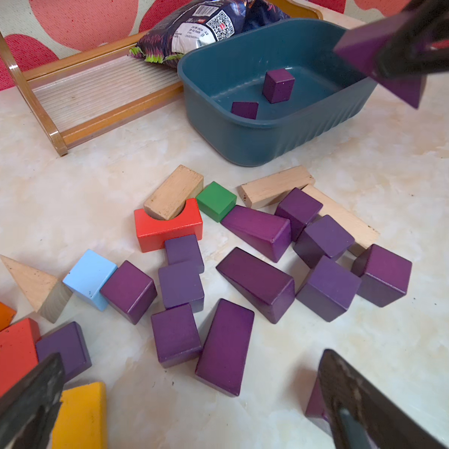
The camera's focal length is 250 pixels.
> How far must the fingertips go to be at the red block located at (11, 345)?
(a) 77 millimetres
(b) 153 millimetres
(b)
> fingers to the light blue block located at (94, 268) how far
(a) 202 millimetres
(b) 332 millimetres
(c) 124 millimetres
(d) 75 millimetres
(c)
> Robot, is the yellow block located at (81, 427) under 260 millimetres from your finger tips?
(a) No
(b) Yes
(b)
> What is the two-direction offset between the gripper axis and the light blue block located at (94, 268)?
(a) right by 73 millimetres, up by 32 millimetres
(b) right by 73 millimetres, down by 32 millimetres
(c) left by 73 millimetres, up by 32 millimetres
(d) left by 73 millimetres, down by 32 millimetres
(d)
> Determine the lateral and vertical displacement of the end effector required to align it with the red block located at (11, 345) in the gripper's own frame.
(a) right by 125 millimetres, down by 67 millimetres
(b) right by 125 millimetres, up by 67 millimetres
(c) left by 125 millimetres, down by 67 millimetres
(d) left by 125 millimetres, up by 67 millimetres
(c)
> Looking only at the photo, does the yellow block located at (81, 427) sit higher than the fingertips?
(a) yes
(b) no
(b)
